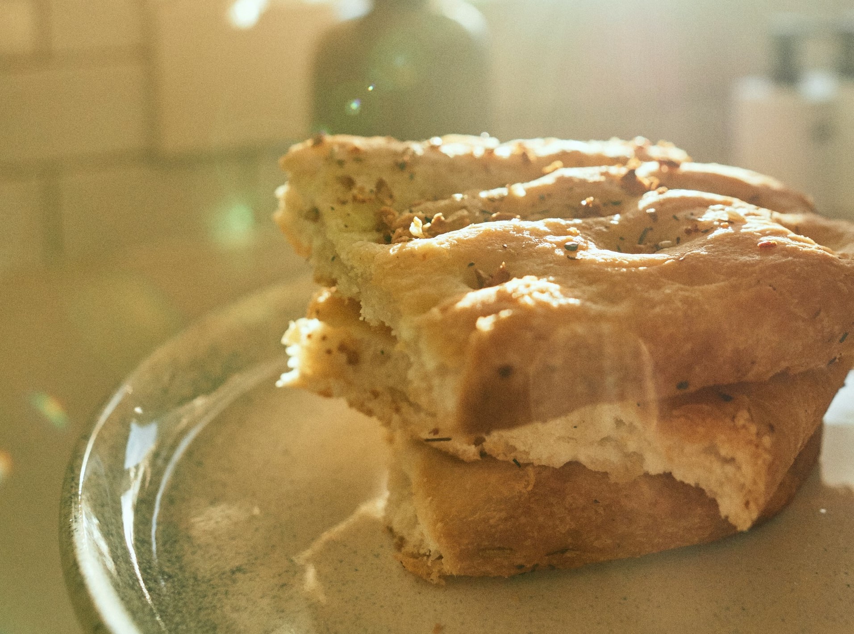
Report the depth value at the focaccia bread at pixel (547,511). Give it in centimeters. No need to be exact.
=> roughly 27 cm
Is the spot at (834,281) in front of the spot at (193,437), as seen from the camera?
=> yes
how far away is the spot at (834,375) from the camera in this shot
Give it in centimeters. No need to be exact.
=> roughly 29 cm
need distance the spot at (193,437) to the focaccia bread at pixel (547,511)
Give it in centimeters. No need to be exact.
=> roughly 11 cm
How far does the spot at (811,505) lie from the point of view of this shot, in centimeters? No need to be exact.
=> roughly 28 cm
